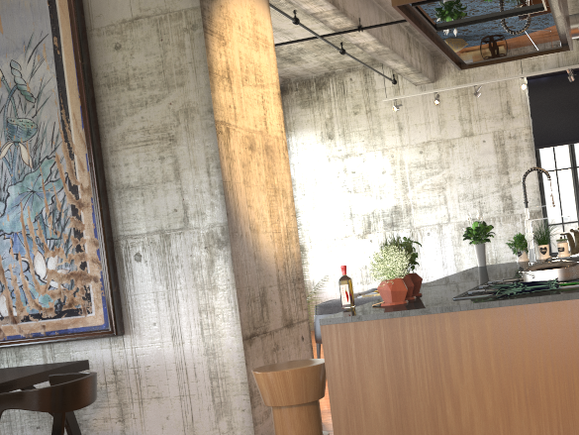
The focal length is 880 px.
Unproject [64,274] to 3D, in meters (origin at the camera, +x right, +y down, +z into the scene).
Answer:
(-1.78, 0.46, 7.15)

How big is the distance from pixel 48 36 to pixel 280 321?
294 cm

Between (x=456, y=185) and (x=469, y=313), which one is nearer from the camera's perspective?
(x=469, y=313)

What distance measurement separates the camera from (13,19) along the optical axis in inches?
288

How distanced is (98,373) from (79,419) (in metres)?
0.42

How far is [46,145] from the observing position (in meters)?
7.21

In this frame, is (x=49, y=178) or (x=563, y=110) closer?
(x=49, y=178)

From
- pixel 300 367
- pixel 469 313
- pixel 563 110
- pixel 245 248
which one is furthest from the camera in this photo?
pixel 563 110

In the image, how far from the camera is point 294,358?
7.62m

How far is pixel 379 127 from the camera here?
17797mm

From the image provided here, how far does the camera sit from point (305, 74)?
59.9 feet

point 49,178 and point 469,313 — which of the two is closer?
point 469,313

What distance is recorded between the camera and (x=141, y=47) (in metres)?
6.98

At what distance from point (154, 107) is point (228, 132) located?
59cm

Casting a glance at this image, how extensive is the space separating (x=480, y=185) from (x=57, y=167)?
1136 cm

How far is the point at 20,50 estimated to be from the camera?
7.29 m

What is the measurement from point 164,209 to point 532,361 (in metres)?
4.07

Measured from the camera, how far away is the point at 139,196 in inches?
275

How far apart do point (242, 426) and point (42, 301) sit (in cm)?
195

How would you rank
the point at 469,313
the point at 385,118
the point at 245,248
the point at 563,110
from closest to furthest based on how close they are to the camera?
the point at 469,313, the point at 245,248, the point at 563,110, the point at 385,118

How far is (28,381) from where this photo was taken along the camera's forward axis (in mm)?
5704

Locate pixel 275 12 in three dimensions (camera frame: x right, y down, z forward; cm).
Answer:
(-20, -309, 1351)

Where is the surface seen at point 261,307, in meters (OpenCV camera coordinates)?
(-0.22, 0.73, 7.10)
